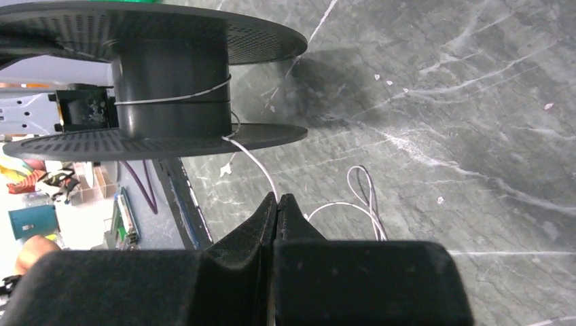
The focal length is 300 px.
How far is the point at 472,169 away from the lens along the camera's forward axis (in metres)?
0.171

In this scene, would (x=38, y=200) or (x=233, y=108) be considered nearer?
(x=233, y=108)

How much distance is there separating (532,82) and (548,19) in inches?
1.12

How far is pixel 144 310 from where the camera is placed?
0.029 m

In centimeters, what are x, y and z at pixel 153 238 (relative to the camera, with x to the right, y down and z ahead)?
(-34.3, 18.7, 71.7)

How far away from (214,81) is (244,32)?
0.144 ft

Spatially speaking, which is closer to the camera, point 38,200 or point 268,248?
point 268,248

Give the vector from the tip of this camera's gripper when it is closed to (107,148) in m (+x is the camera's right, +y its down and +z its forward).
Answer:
(-0.097, -0.026, 0.012)

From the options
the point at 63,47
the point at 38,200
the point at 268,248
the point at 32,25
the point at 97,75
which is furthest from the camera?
the point at 38,200

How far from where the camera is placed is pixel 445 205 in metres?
0.186

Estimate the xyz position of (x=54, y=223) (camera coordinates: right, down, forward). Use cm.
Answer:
(-199.8, 51.3, 243.2)

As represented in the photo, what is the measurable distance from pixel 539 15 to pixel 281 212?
15.3 cm

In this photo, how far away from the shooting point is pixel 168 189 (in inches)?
22.23

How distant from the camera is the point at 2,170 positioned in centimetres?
235.7

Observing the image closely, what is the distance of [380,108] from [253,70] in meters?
0.158

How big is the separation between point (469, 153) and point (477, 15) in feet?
0.246

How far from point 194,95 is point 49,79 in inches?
29.26

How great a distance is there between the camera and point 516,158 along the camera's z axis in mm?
154

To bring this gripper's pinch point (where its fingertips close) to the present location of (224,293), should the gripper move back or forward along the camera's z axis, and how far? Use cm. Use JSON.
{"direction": "back", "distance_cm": 10.6}

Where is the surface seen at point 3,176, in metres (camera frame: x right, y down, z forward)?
(-2.335, 0.123, 2.348)

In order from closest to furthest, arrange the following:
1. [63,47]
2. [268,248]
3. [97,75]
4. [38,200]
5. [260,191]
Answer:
[268,248] → [63,47] → [260,191] → [97,75] → [38,200]

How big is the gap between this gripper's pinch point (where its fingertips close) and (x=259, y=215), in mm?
43

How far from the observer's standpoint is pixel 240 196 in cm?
37.6

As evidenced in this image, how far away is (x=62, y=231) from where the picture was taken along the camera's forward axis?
2388 millimetres

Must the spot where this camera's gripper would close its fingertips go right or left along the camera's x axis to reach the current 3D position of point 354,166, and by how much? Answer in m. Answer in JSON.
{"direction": "right", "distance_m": 0.054}

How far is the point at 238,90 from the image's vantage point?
13.38 inches

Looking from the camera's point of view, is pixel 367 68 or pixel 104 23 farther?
pixel 367 68
